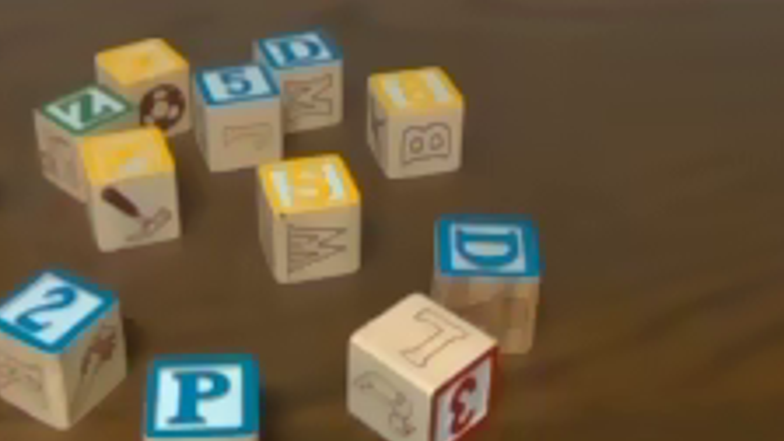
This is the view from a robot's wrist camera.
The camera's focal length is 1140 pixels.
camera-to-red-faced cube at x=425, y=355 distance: 309 millimeters
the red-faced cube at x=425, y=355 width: 42 millimeters
